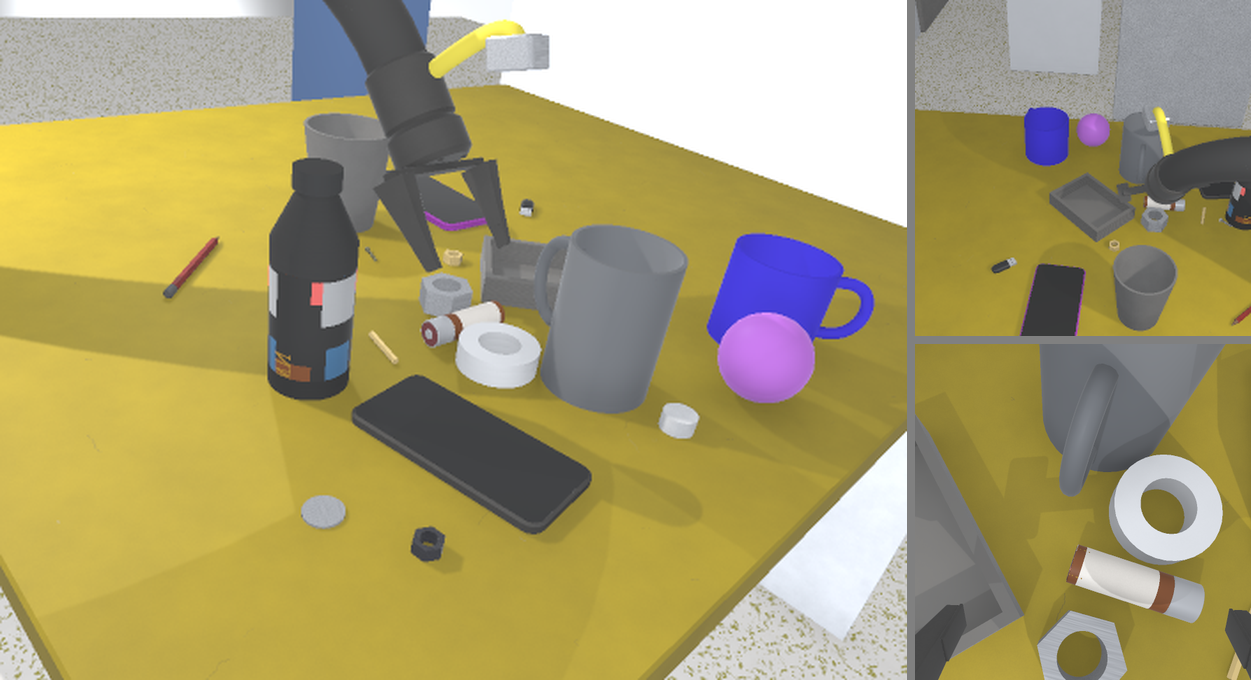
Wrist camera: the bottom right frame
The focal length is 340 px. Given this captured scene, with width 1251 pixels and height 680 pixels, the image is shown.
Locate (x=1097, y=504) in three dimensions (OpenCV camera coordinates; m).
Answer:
(0.009, -0.004, 0.201)

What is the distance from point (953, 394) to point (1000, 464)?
5.7 centimetres

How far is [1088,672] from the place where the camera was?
0.177 meters

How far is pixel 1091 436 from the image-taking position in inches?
4.57

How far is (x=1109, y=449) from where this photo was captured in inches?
6.97

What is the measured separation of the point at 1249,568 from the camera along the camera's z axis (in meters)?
0.199

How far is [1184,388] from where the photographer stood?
0.136 metres

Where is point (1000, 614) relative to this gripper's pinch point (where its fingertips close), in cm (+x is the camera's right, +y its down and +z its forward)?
(-4.3, 0.6, 2.4)

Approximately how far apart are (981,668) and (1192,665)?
4.38 inches

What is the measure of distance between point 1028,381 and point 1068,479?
0.118m

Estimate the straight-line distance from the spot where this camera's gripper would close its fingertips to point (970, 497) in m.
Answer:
0.106

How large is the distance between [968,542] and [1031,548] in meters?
0.038

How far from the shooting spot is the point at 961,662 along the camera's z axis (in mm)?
173

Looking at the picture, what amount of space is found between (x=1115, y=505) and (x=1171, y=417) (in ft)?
0.174

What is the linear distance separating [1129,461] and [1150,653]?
0.353 ft

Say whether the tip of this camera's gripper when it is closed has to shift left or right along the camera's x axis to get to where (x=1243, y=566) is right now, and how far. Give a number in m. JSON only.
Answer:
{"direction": "right", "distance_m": 0.091}

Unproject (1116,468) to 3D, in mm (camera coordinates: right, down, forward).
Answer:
(20, -26, 204)

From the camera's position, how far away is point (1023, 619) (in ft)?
0.592

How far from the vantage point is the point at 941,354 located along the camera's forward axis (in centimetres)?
21.9

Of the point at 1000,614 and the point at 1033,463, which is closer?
the point at 1000,614

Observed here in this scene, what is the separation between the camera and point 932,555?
18.2 cm

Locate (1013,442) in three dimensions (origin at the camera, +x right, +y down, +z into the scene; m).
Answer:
(-0.043, -0.043, 0.207)
